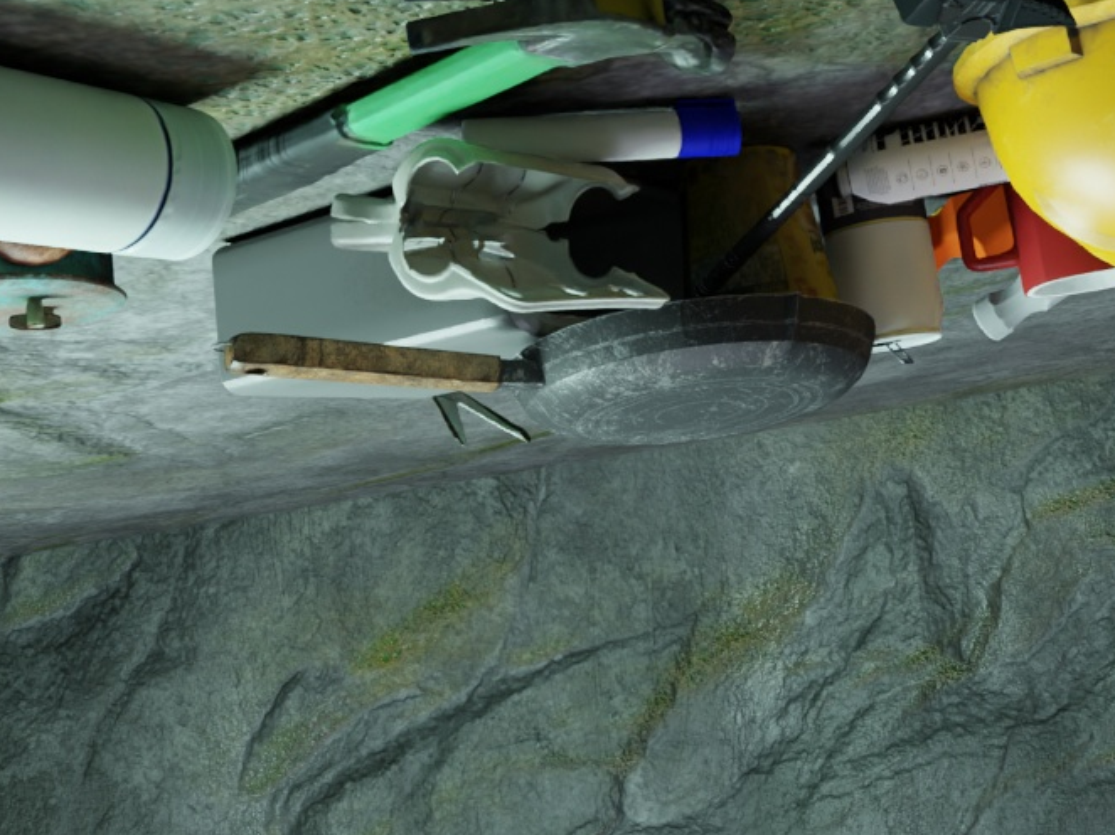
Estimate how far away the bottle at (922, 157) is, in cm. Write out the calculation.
Opposite edges: (837, 178), (992, 145)
True size: about 8.9 cm
Apparent size = sqrt((992 - 837)^2 + (178 - 145)^2) = 158 px
Focal length: about 1550 px
Depth = focal length * true size / apparent size = 1550 * 8.9 / 158 = 87.3 cm
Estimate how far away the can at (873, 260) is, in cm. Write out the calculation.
Opposite edges: (840, 178), (875, 351)
True size: about 10.5 cm
Apparent size = sqrt((875 - 840)^2 + (351 - 178)^2) = 177 px
Depth = focal length * true size / apparent size = 1550 * 10.5 / 177 = 91.9 cm
